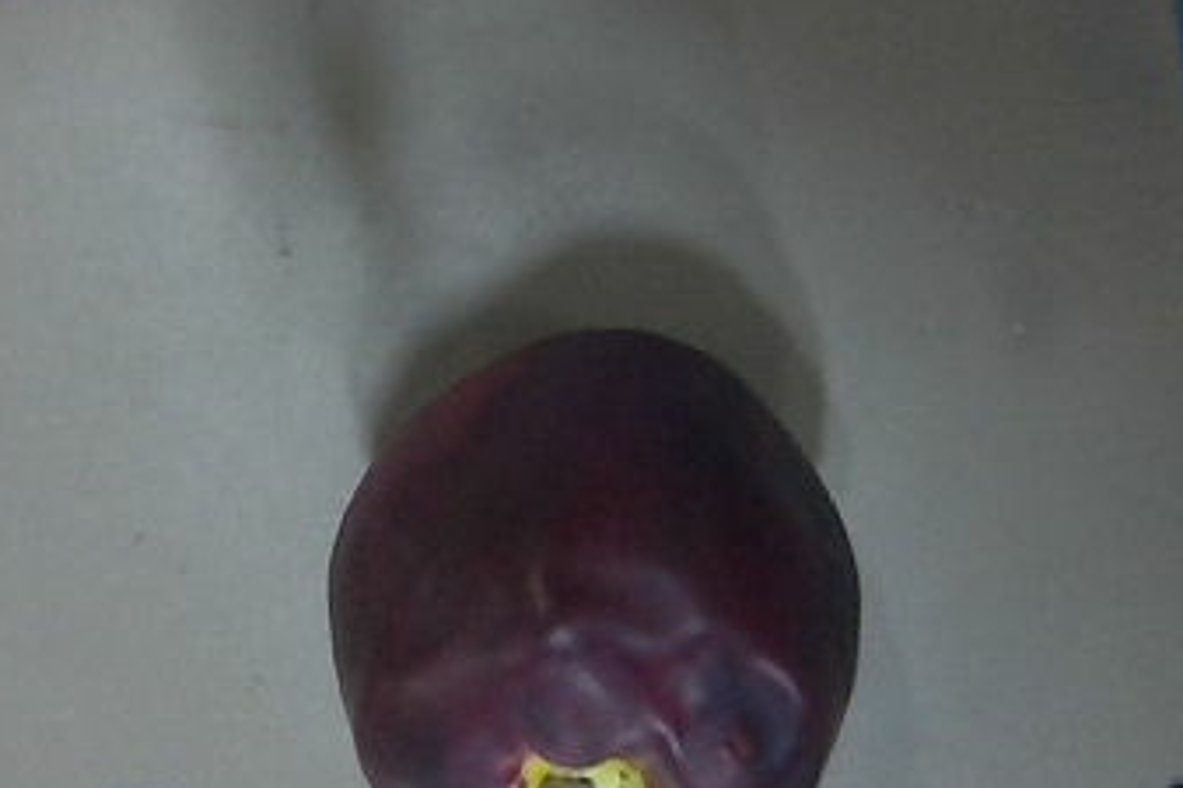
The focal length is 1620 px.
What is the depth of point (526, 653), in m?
0.197
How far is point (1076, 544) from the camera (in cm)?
25.9
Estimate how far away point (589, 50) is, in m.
0.241
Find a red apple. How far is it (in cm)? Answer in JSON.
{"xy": [596, 569], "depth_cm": 19.9}
